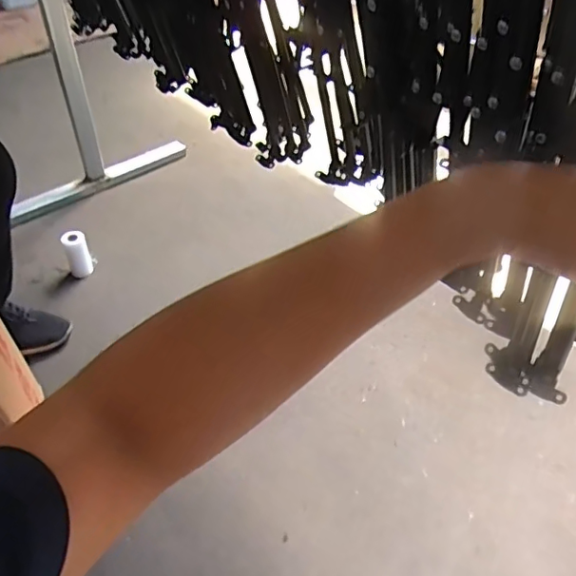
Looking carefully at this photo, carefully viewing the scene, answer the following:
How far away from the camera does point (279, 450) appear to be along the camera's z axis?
0.935 meters

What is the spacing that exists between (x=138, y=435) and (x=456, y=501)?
836 mm

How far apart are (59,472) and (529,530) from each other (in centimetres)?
90.6

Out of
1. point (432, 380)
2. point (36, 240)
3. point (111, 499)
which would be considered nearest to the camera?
point (111, 499)

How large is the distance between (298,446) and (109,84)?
121.7cm

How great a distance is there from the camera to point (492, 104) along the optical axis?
34.4 centimetres

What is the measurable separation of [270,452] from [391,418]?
0.257 meters

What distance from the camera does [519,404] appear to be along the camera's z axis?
1.095 metres

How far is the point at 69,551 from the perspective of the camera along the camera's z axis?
0.214 meters

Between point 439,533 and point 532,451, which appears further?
point 532,451

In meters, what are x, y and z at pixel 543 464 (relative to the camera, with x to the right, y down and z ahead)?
(0.463, 0.320, 1.006)

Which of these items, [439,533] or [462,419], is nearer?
[439,533]

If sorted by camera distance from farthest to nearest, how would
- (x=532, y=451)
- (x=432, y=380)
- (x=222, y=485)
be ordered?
(x=432, y=380) > (x=532, y=451) > (x=222, y=485)

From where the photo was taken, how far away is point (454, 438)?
3.418 feet

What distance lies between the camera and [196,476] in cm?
88.0

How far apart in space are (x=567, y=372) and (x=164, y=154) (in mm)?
1185

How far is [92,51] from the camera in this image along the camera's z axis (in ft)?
5.103

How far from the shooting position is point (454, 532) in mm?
897

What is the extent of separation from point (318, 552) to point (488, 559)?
265 millimetres

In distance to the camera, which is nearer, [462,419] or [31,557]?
[31,557]

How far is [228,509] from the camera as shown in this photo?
87.5 centimetres

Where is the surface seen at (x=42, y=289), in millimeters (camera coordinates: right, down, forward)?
(-553, 3, 1248)

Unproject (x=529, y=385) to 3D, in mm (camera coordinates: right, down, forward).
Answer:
(184, 74, 422)
